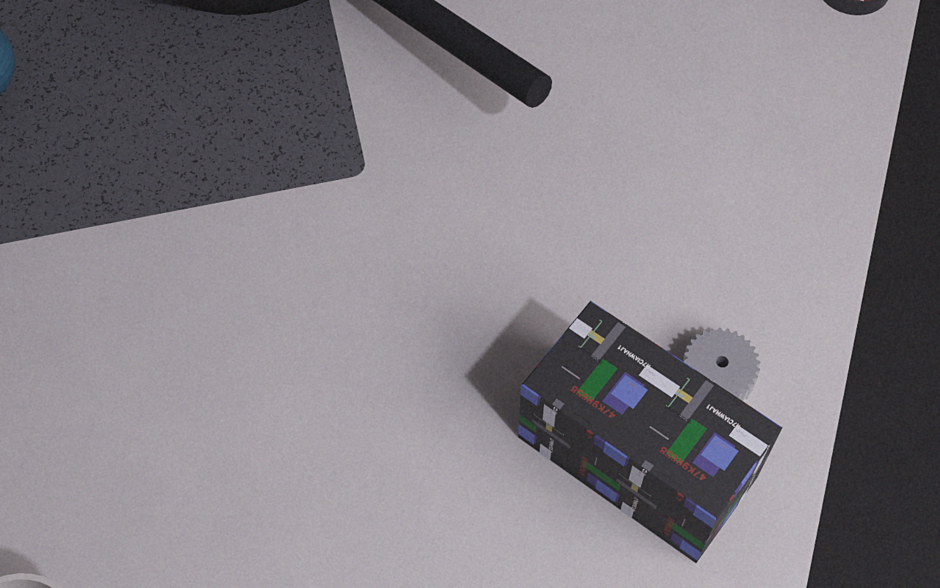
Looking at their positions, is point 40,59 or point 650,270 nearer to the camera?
point 650,270

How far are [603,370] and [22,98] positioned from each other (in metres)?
0.434

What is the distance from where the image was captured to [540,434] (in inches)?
30.07

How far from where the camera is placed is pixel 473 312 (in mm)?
831

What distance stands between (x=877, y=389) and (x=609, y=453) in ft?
3.286

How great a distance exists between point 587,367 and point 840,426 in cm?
96.2

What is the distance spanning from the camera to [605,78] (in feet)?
2.982

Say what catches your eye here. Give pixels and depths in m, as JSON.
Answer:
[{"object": "gear", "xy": [725, 360], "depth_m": 0.796}]

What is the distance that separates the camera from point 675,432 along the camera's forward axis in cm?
71.4

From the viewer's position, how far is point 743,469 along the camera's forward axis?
704 millimetres

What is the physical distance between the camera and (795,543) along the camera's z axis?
0.763m

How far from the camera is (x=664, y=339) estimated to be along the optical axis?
821mm

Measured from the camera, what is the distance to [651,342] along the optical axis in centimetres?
73.8

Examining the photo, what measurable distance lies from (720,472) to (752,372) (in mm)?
102

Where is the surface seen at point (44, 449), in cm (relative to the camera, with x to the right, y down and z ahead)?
(-24.2, 8.8, 79.3)

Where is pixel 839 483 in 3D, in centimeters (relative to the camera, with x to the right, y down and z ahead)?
(41.8, 21.4, 158.1)

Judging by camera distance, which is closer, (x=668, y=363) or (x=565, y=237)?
(x=668, y=363)

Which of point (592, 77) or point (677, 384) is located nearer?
point (677, 384)
